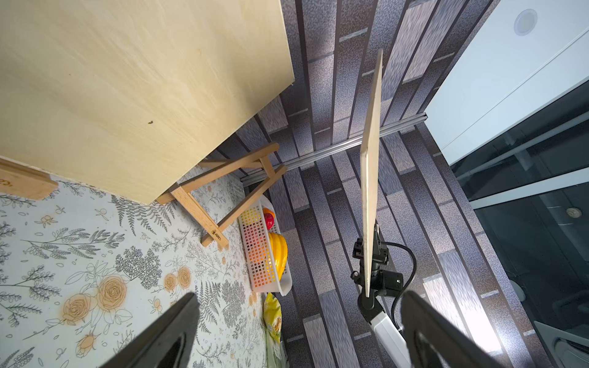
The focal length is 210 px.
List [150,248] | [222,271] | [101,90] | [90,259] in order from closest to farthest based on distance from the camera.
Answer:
[101,90], [90,259], [150,248], [222,271]

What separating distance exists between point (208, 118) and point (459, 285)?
40.90 inches

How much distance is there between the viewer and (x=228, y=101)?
0.28 meters

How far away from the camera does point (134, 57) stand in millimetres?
184

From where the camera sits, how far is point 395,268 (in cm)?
86.6

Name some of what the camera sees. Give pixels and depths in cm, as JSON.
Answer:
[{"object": "bare wooden easel", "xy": [223, 191], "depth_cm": 72.2}]

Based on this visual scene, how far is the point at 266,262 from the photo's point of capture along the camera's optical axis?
0.71 meters

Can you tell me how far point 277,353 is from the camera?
0.70 metres

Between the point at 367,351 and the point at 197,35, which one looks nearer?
the point at 197,35

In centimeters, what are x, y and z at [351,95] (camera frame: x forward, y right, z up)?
(71.3, 18.5, 28.2)

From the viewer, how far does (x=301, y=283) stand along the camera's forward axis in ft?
2.96

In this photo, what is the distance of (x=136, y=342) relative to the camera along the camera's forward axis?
6.8cm

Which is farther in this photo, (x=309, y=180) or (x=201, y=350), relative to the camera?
(x=309, y=180)

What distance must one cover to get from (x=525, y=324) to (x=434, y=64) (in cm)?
94.8

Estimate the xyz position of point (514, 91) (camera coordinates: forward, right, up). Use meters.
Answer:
(1.555, 1.635, 0.643)

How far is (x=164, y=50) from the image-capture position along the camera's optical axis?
19.6 cm

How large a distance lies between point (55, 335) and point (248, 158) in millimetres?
355

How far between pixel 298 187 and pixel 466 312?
2.667 ft
